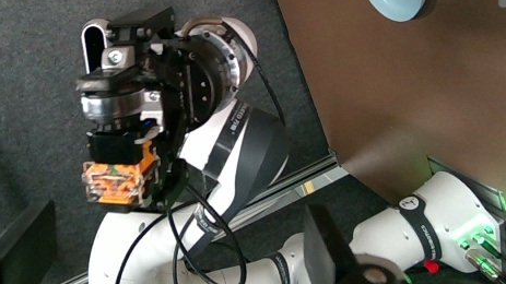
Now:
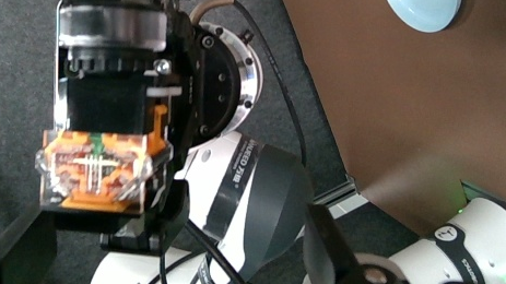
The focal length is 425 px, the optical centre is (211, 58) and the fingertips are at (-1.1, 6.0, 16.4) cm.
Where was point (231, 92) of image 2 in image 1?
[211, 94]
